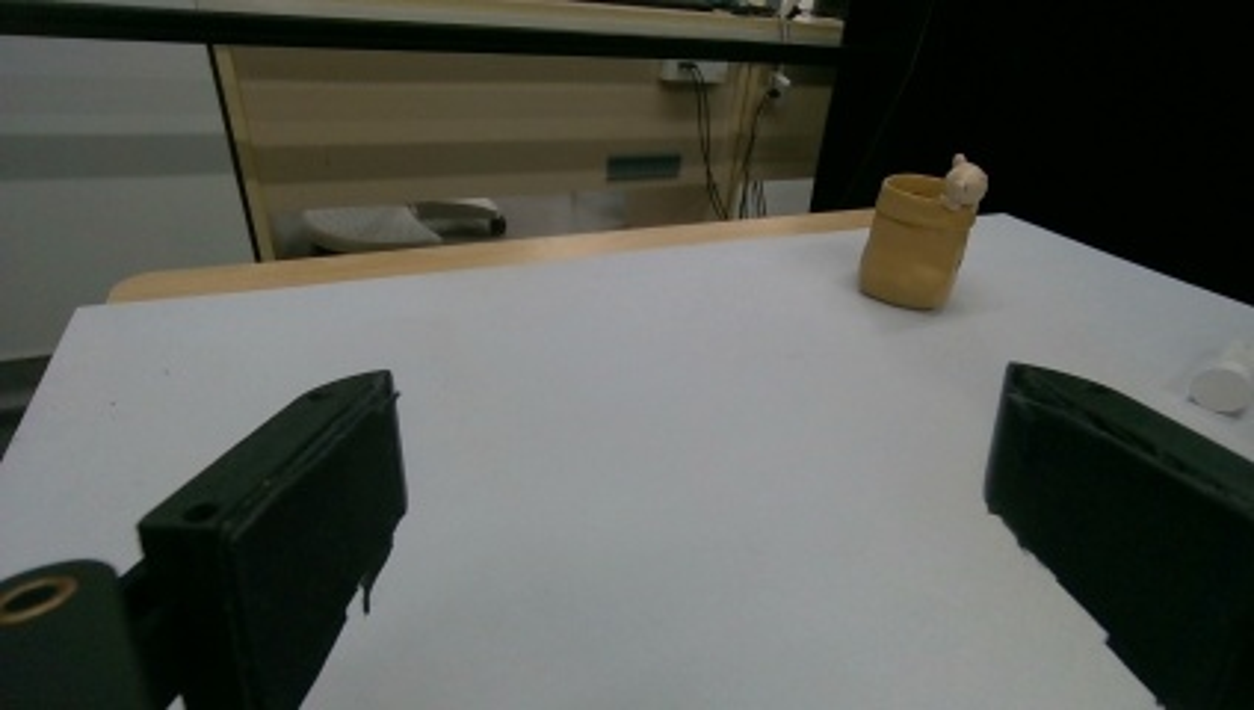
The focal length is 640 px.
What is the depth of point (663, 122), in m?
1.604
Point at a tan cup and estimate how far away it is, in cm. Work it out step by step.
Location: (915, 244)
Edges: (894, 304), (936, 177)
Apparent size = sqrt((936 - 894)^2 + (304 - 177)^2) = 134 px
True size: about 10.0 cm
Depth = focal length * true size / apparent size = 640 * 10.0 / 134 = 47.8 cm
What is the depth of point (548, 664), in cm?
20.4
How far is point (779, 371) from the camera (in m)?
0.370
